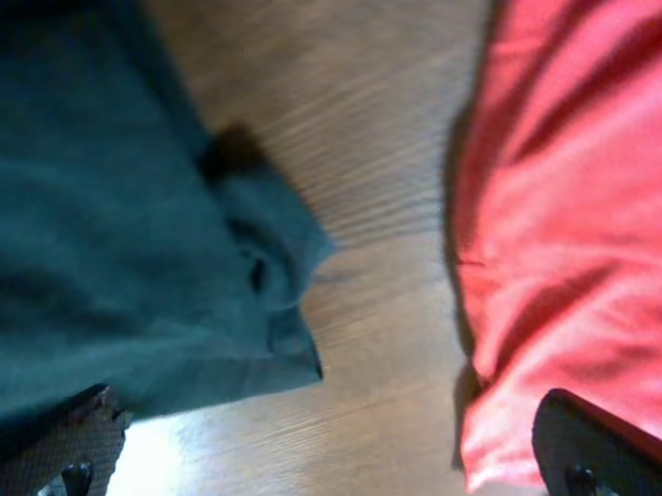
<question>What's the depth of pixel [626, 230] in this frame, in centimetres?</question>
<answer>The depth is 16.7 centimetres.</answer>
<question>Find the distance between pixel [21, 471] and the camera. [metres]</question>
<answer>0.065 metres.</answer>
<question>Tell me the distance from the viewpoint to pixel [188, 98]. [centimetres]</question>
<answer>Depth: 15.9 centimetres.</answer>
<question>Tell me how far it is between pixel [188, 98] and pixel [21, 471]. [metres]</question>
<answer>It comes to 0.128 metres.</answer>
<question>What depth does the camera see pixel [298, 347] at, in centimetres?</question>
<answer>20.4 centimetres.</answer>
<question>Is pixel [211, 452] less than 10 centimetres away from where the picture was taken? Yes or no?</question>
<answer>no</answer>
